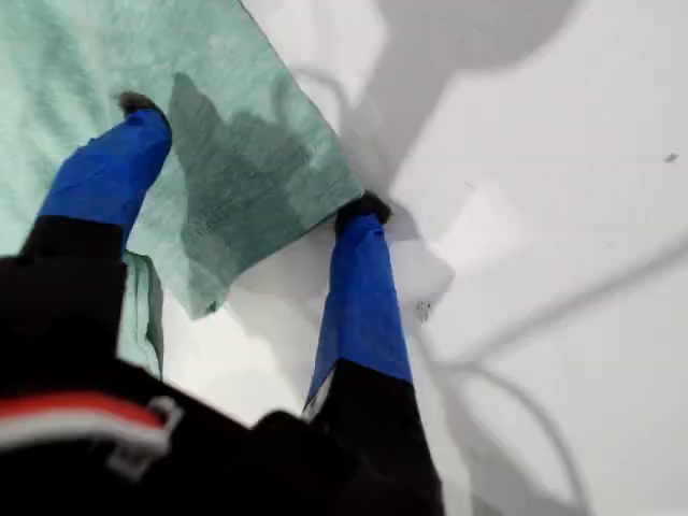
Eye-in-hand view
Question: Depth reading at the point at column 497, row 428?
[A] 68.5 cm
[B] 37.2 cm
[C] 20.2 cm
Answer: C

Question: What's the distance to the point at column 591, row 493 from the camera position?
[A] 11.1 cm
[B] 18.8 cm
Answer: B

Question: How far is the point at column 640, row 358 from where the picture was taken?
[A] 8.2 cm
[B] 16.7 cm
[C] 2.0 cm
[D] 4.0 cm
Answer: B

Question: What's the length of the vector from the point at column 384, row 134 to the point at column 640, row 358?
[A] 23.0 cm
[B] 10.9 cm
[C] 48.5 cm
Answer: B

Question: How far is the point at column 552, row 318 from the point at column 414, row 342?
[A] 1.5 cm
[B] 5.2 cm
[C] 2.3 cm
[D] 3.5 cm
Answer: B

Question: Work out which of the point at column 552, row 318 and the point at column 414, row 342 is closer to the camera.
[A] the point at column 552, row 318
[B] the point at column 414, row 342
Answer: A

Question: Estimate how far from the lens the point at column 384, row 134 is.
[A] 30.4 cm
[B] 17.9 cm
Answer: B

